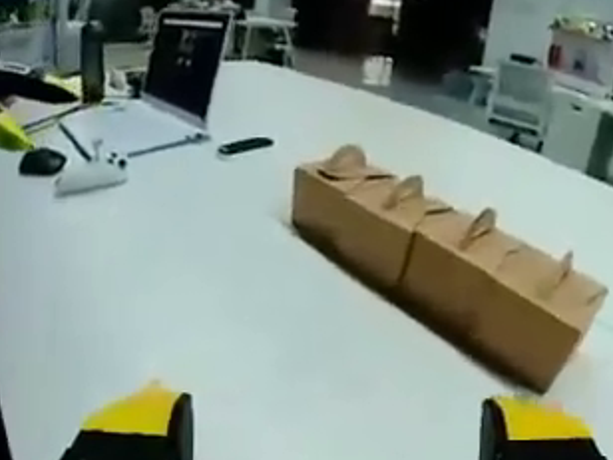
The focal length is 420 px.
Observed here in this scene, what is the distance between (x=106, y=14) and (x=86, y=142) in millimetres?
5566

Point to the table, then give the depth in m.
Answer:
(287,381), 0.340 m

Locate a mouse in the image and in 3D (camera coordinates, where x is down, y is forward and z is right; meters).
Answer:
(42, 162), at (-0.111, 0.634, -0.470)

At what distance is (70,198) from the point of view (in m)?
0.57

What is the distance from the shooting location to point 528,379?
0.34 meters

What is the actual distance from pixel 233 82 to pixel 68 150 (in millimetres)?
748

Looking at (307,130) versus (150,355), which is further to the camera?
(307,130)

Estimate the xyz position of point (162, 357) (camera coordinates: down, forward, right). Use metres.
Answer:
(0.114, 0.347, -0.128)

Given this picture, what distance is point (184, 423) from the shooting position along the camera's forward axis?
3.73 inches

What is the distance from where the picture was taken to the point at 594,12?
278.1cm

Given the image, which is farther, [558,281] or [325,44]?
[325,44]

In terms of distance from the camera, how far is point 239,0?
548.3 cm

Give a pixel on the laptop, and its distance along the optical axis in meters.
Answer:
[180, 66], 0.876 meters

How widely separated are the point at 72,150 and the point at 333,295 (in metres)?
0.62

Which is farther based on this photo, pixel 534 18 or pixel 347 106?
pixel 534 18

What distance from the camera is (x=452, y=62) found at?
15.450ft

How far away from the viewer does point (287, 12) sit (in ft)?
18.32

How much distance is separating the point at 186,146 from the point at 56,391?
586mm

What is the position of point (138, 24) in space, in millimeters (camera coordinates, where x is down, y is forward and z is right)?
(-2863, 5142, -2448)

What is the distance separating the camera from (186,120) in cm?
86.3
